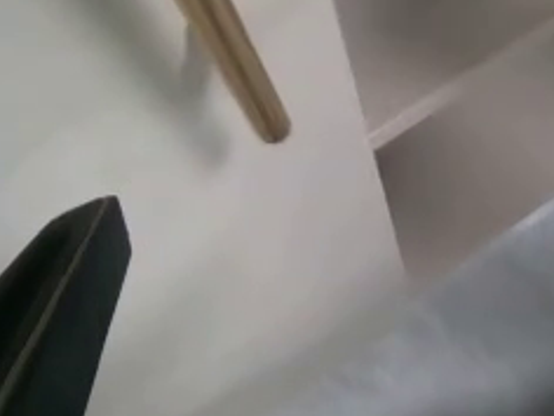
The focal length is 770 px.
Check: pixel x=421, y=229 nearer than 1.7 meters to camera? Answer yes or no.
yes
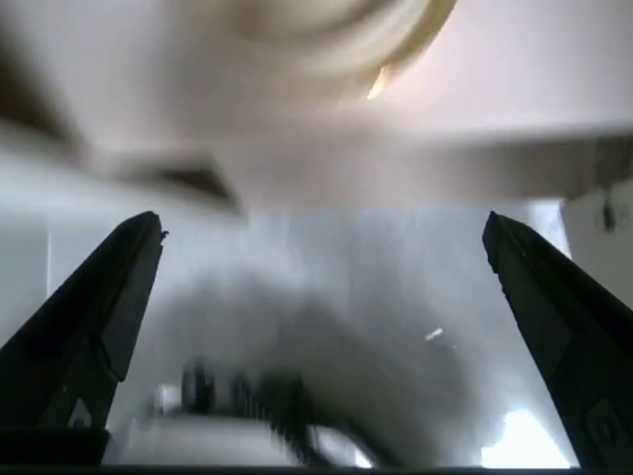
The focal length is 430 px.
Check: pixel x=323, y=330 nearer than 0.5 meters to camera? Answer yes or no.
no
